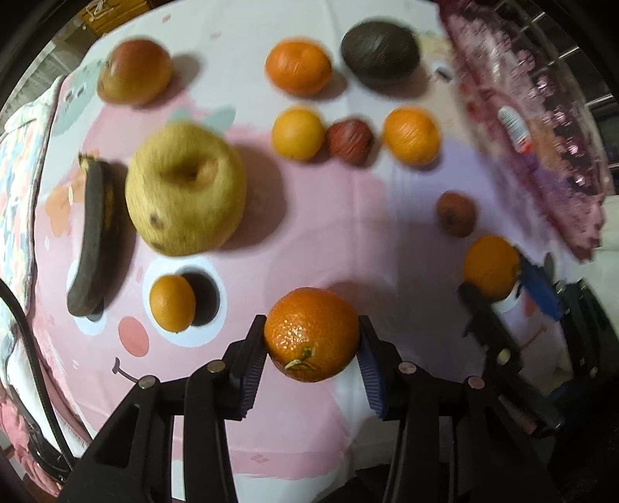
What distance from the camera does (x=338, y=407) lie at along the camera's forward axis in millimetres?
151

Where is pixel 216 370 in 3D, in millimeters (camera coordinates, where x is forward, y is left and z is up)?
(73, 33, -42)

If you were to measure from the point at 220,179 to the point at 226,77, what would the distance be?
0.373ft

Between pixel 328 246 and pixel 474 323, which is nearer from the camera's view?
pixel 474 323

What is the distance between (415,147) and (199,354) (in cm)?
19.6

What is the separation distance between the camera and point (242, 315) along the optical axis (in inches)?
5.77

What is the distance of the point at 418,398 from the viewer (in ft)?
0.192

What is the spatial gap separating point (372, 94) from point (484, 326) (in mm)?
175

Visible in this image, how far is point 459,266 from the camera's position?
0.156 meters

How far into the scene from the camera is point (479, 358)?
15.8 centimetres

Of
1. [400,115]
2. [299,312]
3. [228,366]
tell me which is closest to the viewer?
[228,366]

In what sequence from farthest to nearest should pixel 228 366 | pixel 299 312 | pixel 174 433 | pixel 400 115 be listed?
pixel 174 433 > pixel 400 115 > pixel 299 312 > pixel 228 366

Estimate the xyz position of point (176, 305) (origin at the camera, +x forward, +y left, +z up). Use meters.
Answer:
(0.122, 0.078, -0.031)

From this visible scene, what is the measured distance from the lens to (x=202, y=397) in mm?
58

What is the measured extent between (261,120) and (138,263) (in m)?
0.135

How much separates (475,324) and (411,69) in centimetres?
16.8

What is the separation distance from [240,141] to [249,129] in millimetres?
11

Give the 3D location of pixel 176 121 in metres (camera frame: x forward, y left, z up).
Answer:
(0.142, 0.100, 0.100)

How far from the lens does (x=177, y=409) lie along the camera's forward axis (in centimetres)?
6.0

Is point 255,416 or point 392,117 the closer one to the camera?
point 392,117

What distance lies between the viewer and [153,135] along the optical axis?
0.290 ft

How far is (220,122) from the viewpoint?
0.144 metres

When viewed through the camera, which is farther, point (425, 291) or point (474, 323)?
point (425, 291)
